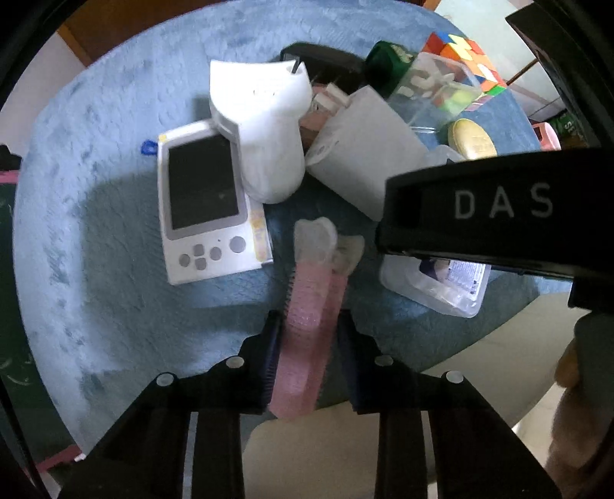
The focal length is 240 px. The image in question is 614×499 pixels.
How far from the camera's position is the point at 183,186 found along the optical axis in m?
0.12

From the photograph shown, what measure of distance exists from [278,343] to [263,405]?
0.122ft

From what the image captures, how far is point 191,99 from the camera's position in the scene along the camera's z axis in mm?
126

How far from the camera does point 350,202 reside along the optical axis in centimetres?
12.0

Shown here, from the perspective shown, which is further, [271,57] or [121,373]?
[271,57]

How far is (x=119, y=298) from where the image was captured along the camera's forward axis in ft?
0.38

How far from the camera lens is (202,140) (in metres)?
0.12

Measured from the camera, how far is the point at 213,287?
12.1cm

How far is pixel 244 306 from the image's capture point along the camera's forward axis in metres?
0.12

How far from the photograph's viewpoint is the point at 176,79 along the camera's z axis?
125mm

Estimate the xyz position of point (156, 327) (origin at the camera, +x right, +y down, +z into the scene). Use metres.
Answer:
(-0.092, 0.043, 0.117)

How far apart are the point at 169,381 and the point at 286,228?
0.307 ft

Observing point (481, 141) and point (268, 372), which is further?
point (481, 141)

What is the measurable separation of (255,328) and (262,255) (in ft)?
0.13

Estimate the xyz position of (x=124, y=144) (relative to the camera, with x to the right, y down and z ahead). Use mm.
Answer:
(-136, -84, 120)

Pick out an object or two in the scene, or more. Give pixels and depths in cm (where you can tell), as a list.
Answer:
- white handheld game console (203, 207): 11.7 cm
- grey flat box (361, 154)
- blue round cushion (96, 230)
- clear cap (314, 242)

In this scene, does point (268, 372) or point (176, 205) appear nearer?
point (268, 372)

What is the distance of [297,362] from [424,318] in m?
0.08
